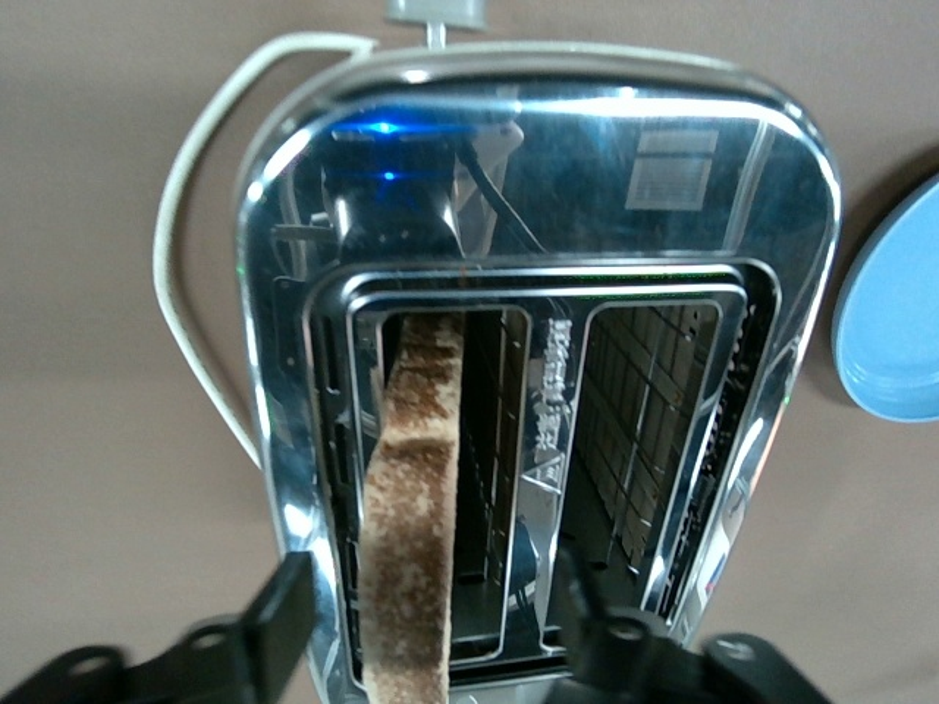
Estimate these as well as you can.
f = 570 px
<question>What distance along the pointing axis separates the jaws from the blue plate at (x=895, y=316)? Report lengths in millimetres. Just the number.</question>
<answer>223</answer>
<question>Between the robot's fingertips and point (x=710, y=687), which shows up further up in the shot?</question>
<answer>the robot's fingertips</answer>
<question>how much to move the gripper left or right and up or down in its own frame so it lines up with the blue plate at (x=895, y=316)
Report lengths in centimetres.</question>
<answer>29.4 right and 7.2 up</answer>
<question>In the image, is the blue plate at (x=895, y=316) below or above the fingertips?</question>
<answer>above</answer>
